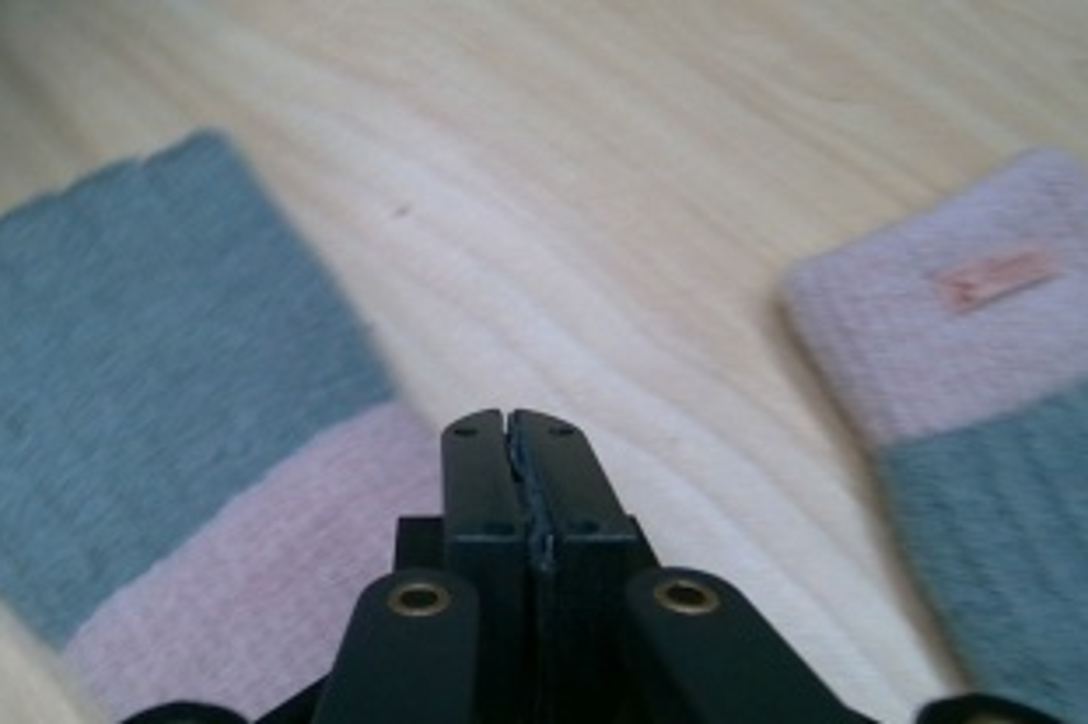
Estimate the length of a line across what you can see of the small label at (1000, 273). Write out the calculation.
Actual size ≈ 2.4 cm
Opposite edges: (945, 296), (1046, 256)
Size in the image = √((1046 − 945)² + (296 − 256)²) = 109 px
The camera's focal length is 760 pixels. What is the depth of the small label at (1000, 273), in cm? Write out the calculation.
Depth = focal length × actual size / size in the image = 760 × 2.4 / 109 = 16.7 cm
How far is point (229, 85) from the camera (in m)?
0.220
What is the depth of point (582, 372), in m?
0.181
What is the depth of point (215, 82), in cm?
22.1
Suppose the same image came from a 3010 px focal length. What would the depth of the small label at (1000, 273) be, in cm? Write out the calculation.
Depth = focal length × actual size / size in the image = 3010 × 2.4 / 109 = 66.3 cm
